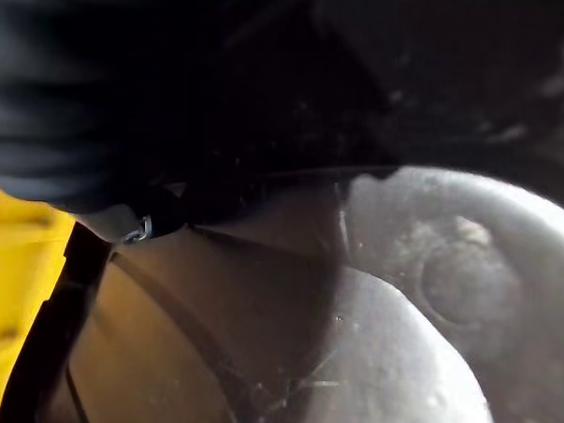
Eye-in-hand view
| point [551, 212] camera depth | 7 cm |
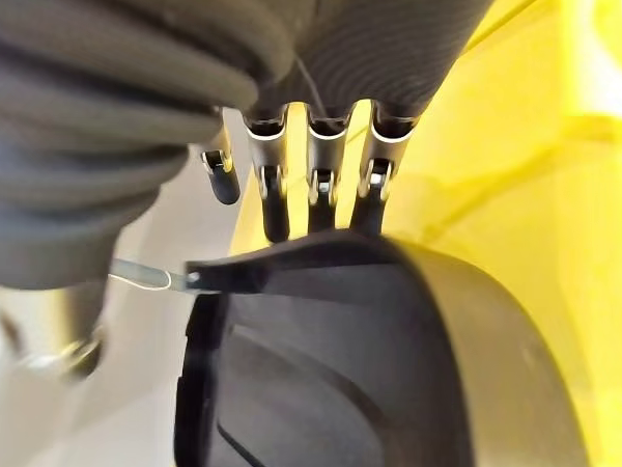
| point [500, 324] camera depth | 13 cm |
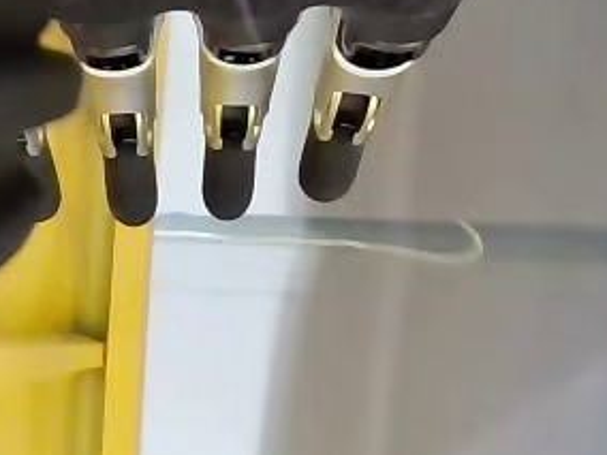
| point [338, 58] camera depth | 14 cm |
